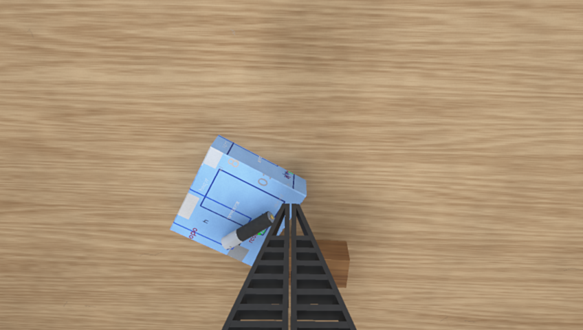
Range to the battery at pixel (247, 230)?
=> approximately 230 millimetres
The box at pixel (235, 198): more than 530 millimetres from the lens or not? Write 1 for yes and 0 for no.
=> 0
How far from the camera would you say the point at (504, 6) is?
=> approximately 193 millimetres
